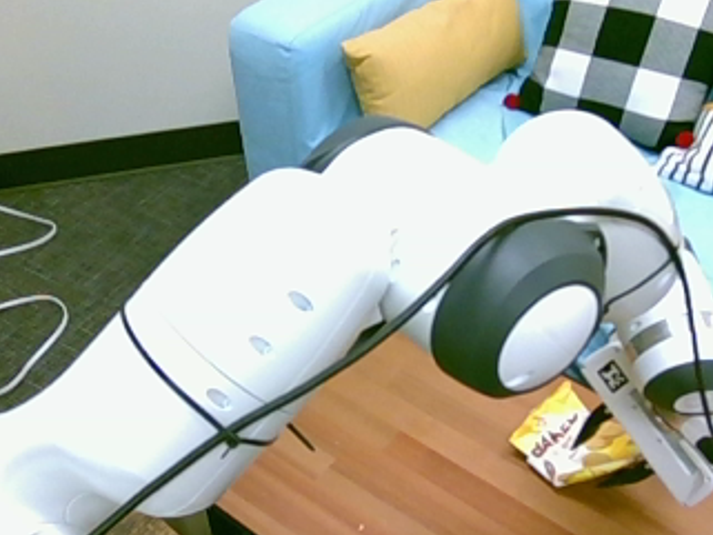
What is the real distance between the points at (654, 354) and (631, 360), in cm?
3.0
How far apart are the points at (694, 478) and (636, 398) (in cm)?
10.3
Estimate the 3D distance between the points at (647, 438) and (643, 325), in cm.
21.0
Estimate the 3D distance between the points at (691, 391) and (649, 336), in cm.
6.1
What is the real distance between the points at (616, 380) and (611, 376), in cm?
0.7
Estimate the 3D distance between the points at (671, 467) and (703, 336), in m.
0.23
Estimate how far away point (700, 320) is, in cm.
78.1
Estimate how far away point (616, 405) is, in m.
0.98
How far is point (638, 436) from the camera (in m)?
0.97
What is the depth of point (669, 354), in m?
0.78
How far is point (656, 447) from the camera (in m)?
0.95
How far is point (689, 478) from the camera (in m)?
0.93
